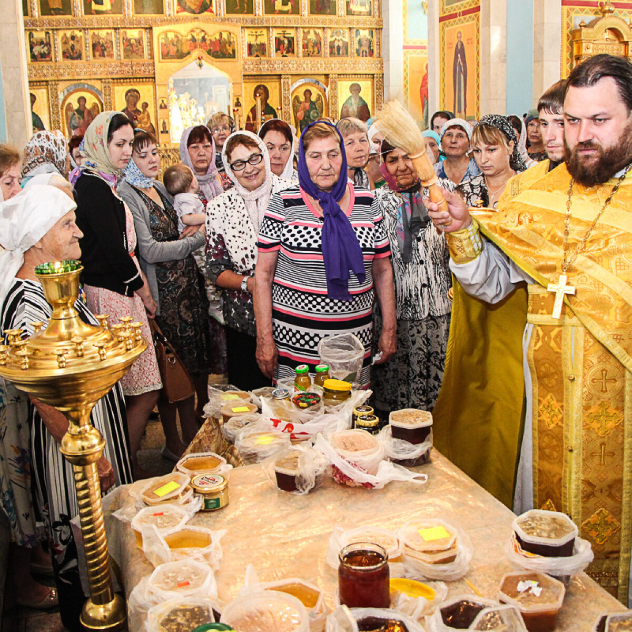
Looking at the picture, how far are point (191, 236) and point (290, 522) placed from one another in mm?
2730

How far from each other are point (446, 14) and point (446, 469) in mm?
10398

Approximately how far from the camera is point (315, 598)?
141cm

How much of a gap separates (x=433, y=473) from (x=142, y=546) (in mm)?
841

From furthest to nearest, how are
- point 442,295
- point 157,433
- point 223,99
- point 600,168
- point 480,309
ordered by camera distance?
point 223,99, point 157,433, point 442,295, point 480,309, point 600,168

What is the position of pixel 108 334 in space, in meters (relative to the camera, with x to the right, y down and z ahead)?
(-0.47, 0.04, 1.57)

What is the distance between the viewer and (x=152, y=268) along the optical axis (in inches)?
160

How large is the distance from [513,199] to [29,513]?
92.1 inches

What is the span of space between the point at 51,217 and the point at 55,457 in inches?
33.3

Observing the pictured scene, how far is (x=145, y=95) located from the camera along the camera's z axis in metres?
14.9

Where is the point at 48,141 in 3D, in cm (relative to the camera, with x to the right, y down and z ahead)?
(-169, -110, 437)

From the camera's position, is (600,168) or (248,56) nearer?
(600,168)

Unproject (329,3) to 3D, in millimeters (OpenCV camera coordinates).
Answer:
(309, -7196, 15922)

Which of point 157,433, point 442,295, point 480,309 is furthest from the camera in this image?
point 157,433

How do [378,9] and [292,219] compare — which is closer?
[292,219]

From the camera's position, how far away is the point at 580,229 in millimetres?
2209

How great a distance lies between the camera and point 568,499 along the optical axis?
89.0 inches

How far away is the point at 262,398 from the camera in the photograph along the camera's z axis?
242 centimetres

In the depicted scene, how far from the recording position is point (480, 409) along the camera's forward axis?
2.77m

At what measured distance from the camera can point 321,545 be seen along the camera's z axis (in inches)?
66.0

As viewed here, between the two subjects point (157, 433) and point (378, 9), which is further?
point (378, 9)

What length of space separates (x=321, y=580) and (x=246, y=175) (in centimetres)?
262

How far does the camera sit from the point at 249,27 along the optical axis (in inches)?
607
